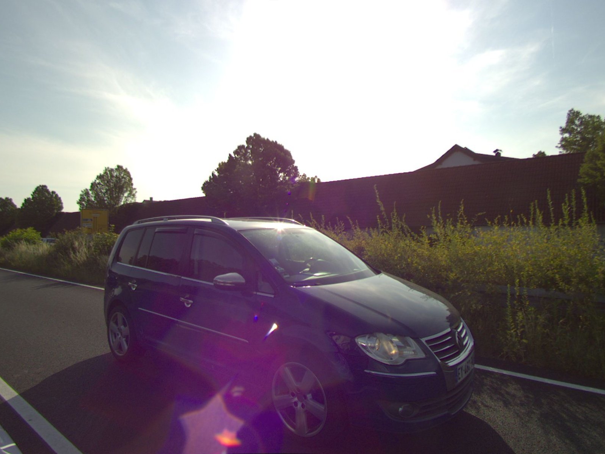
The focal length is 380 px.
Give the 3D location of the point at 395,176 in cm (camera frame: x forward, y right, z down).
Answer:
(2902, 695, -370)

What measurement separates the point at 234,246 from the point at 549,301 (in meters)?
3.95

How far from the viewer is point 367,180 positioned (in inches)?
1201

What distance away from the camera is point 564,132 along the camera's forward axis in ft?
149

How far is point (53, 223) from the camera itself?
71157 millimetres

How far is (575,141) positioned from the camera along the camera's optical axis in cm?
4424

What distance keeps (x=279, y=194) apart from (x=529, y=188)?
19.3 meters

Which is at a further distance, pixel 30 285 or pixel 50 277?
pixel 50 277

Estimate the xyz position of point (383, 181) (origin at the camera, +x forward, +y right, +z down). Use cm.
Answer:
(2945, 612, -344)

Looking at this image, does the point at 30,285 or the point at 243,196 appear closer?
the point at 30,285

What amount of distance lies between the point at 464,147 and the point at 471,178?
53.6ft

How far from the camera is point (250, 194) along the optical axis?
3110 cm

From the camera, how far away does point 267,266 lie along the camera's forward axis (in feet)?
16.0

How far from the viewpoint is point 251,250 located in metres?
5.10

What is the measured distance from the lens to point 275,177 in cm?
3167

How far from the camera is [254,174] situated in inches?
1301

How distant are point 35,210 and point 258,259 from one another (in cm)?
7989

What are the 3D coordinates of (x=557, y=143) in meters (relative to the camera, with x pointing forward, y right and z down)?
(47.27, 30.33, -9.69)

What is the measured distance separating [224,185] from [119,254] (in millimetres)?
28229

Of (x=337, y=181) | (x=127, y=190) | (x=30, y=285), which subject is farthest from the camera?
(x=127, y=190)

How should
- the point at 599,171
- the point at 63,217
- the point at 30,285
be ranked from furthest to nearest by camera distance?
1. the point at 63,217
2. the point at 599,171
3. the point at 30,285

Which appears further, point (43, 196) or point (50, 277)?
point (43, 196)

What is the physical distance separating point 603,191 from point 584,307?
17.6 m
